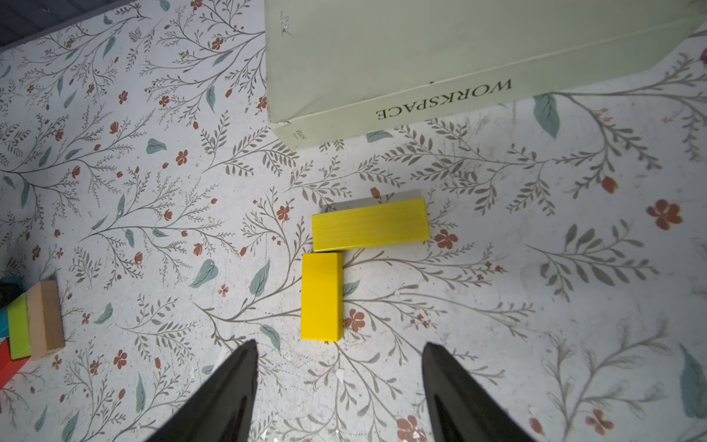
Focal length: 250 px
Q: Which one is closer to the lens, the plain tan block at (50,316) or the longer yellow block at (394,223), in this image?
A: the longer yellow block
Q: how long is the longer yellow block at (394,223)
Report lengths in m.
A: about 0.089 metres
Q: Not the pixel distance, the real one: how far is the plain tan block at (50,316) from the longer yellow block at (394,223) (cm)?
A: about 38.4 centimetres
